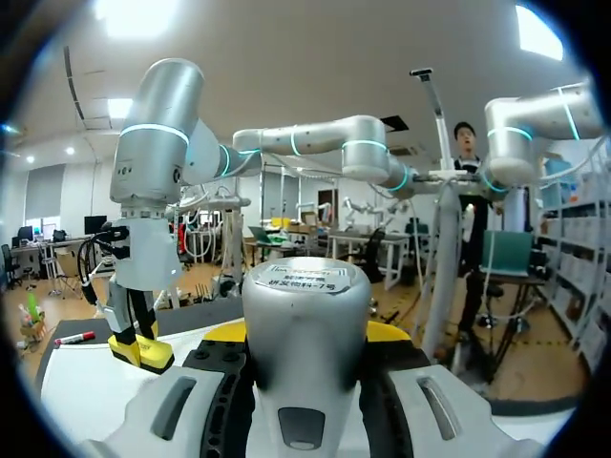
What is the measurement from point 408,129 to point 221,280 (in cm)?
360.2

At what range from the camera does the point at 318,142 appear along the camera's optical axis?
1.744ft

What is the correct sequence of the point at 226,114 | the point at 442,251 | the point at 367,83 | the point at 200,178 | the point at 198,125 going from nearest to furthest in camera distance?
the point at 198,125
the point at 200,178
the point at 442,251
the point at 367,83
the point at 226,114

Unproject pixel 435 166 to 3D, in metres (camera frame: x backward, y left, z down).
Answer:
(-4.087, -3.089, -1.728)

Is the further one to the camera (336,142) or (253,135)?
(253,135)

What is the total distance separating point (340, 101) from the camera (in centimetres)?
230.4

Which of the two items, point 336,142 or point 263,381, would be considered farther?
point 336,142

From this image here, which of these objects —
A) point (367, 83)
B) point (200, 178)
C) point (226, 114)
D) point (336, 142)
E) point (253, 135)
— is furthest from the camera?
point (226, 114)

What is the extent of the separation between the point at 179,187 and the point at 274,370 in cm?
22.2

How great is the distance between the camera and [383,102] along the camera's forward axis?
2.173 m

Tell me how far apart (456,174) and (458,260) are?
15.04 inches

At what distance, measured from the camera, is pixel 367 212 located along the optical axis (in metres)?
3.743

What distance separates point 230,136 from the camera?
11.151ft

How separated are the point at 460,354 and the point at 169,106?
1363 millimetres

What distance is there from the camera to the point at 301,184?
5.409 m

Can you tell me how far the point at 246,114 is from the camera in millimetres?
2611

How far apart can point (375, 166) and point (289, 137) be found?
0.265m

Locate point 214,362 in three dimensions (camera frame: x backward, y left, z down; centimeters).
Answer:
(-6.1, 3.7, 4.9)

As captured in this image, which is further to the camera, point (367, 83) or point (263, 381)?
point (367, 83)

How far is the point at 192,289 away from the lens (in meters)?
2.426

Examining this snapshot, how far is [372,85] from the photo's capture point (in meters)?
1.831

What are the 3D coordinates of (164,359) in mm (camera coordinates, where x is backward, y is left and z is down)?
(-179, 195, 164)

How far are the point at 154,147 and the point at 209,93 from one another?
2.738 meters
